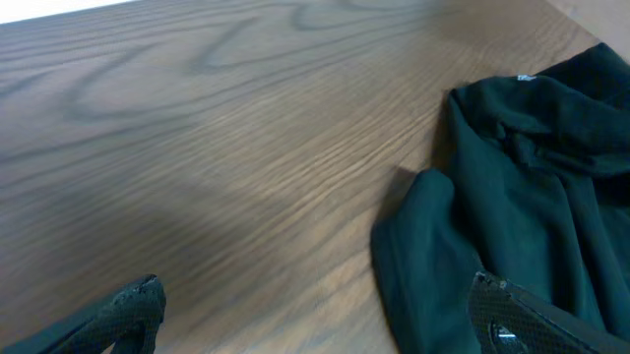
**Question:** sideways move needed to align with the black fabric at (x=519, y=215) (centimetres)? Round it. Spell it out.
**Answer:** Right by sixteen centimetres

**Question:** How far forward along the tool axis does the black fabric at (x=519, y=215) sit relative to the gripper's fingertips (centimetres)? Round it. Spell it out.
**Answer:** Fifteen centimetres

